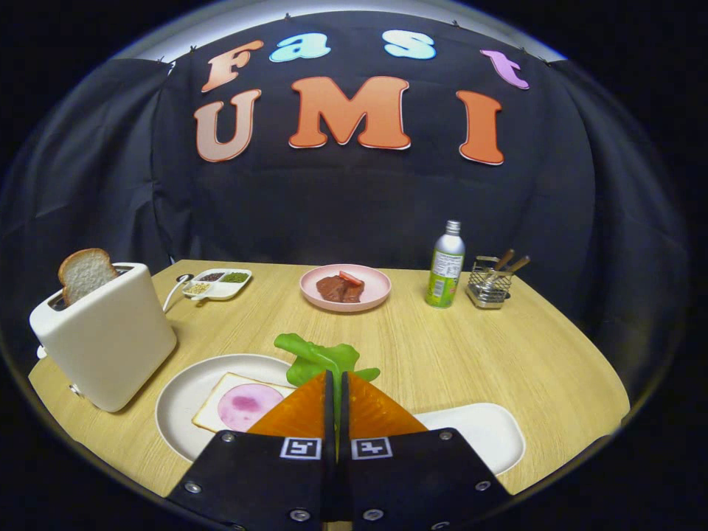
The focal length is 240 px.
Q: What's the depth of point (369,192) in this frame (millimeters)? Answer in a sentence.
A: Point (369,192) is at a depth of 694 millimeters.
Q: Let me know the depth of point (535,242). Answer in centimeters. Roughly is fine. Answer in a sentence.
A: Looking through the camera, point (535,242) is about 64 centimeters away.
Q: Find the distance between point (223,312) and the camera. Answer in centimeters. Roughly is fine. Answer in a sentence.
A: Along the camera's viewing axis, point (223,312) is 43 centimeters out.
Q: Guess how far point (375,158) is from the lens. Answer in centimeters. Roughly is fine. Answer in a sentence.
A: The range from the camera to point (375,158) is 65 centimeters.
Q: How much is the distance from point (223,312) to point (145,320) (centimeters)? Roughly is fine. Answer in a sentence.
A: The direct distance between point (223,312) and point (145,320) works out to 21 centimeters.
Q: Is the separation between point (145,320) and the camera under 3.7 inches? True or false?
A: False.
